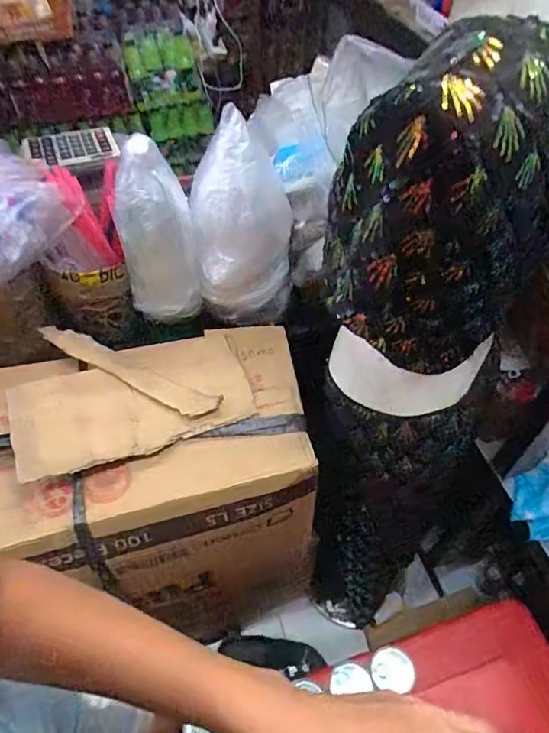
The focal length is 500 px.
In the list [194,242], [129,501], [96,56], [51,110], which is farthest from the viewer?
[51,110]

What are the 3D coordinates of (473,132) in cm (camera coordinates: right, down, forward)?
(13.1, -15.4, 32.4)

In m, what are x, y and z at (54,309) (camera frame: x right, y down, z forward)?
(-0.337, -0.087, 0.759)

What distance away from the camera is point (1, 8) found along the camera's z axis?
1515 mm

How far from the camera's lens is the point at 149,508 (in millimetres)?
589

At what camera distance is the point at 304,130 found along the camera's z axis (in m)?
0.756

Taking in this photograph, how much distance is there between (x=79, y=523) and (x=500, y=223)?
0.532m

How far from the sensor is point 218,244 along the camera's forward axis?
2.135 ft

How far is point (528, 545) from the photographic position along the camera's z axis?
1.203m

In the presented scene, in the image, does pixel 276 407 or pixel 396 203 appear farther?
pixel 276 407

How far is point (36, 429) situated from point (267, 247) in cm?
38.5

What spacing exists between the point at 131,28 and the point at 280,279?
1.384 meters

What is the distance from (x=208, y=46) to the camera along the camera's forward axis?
1557 millimetres

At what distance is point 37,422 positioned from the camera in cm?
63.2

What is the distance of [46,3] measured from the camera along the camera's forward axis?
5.100 feet

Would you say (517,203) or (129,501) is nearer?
(517,203)

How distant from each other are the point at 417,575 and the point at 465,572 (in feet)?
0.383

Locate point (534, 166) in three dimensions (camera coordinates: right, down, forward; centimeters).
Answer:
(19.4, -14.9, 36.7)

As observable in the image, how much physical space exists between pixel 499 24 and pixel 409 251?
159mm

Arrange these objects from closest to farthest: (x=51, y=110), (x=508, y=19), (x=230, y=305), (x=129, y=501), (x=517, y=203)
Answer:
(x=508, y=19) → (x=517, y=203) → (x=129, y=501) → (x=230, y=305) → (x=51, y=110)

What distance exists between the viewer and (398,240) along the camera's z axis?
15.31 inches

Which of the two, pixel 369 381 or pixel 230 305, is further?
pixel 230 305

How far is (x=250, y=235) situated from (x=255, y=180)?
0.068m
